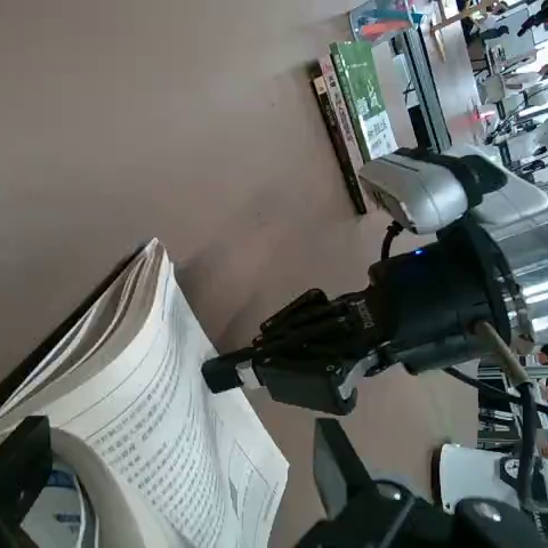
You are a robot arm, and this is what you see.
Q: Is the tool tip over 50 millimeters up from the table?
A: Yes
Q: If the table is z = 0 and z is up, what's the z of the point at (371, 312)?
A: It's 121 millimeters up.
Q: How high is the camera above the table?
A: It's 213 millimeters up.
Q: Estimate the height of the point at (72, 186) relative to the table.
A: Its height is 0 millimeters.
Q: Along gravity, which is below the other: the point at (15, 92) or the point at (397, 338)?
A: It's the point at (15, 92).
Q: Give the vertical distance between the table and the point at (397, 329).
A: It's 137 millimeters up.
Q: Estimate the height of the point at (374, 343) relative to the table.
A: It's 124 millimeters up.
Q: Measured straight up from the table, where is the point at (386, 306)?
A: It's 132 millimeters up.
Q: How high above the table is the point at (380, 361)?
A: Its height is 124 millimeters.
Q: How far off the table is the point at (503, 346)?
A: It's 185 millimeters up.
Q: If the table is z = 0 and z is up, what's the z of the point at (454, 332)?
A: Its height is 163 millimeters.
